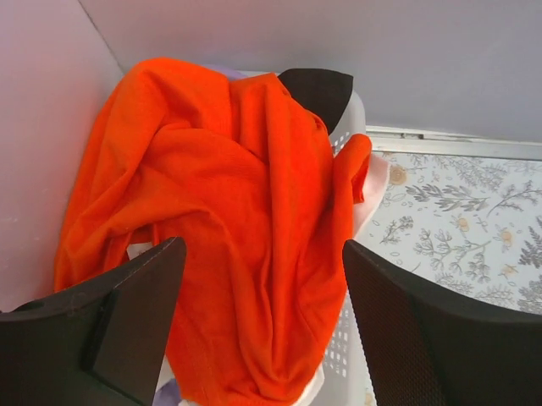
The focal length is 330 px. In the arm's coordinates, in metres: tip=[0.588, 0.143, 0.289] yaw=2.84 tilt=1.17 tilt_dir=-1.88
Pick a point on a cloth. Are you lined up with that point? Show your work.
Cloth: at (204, 158)
Spot straight below the gripper: (258, 269)
Error right in the picture ≈ -0.042 m
Error up in the picture ≈ 0.082 m
Picture right, in the arm's axes = (cos(yaw), sin(yaw)) = (cos(2.84), sin(2.84)) = (-0.955, 0.297)
Picture up, in the arm's axes = (-sin(yaw), cos(yaw)) = (-0.297, -0.955)
Move = error right × picture right + error up × picture up = -0.042 × (-0.955, 0.297) + 0.082 × (-0.297, -0.955) = (0.016, -0.091) m
Goal = tip + move = (0.588, 0.143) + (0.016, -0.091) = (0.604, 0.052) m
Distance to move = √(0.016² + (-0.091)²) = 0.092 m
Lined up (within 0.02 m)? 0.092 ≥ 0.02, so no
